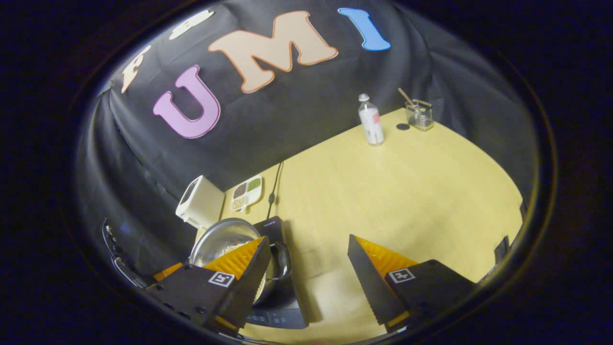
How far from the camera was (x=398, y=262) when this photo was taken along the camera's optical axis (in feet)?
0.27

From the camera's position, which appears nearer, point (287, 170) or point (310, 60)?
point (310, 60)

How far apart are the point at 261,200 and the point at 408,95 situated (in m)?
0.86

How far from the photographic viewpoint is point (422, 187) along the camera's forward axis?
0.31 meters

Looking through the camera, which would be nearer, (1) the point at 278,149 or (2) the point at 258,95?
(2) the point at 258,95

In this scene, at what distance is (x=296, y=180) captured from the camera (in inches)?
21.33

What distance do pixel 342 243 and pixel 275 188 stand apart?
0.34 meters

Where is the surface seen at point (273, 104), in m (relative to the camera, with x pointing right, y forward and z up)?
(-0.123, 0.494, 0.298)

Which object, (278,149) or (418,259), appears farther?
(278,149)

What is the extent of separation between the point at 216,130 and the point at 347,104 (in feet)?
1.75

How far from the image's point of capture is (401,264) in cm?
8.0

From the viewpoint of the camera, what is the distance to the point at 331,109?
1.795 ft

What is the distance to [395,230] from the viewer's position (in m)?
0.27

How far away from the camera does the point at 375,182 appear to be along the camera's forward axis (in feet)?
1.27

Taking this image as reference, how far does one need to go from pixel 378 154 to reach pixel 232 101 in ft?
1.80

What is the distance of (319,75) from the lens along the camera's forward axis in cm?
44.2

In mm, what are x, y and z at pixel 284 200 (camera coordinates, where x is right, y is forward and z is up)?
(-75, 498, -89)

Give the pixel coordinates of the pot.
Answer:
(222, 239)
